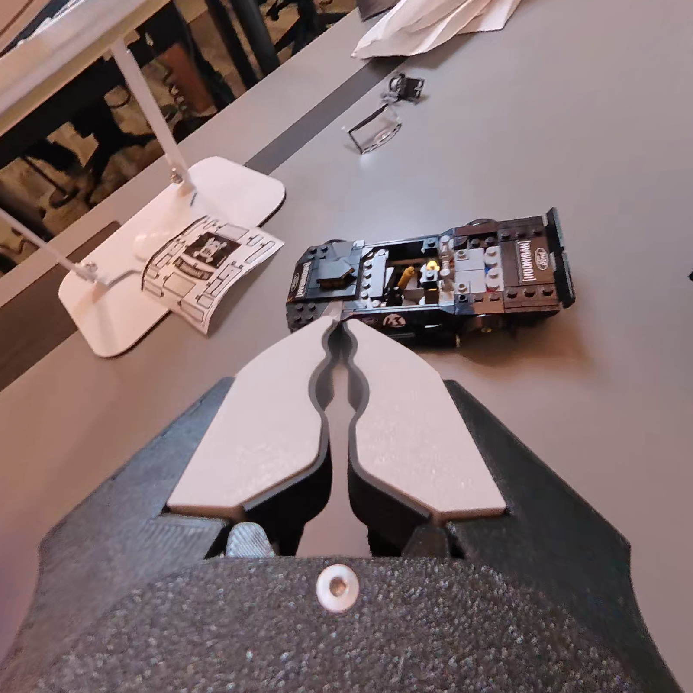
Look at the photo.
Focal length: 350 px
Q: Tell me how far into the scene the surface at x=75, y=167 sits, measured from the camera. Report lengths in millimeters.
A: about 1918 mm
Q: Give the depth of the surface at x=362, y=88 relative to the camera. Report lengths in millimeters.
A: about 385 mm
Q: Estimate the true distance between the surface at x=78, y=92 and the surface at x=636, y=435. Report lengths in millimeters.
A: about 1736 mm
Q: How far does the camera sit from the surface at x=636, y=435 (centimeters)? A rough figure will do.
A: about 16 cm
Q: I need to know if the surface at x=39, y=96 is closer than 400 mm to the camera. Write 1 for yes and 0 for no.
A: 1
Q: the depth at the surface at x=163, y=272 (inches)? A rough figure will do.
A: about 12 in
